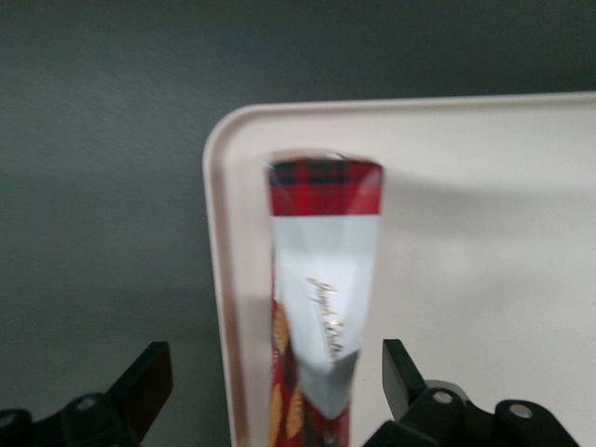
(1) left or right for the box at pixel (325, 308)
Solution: right
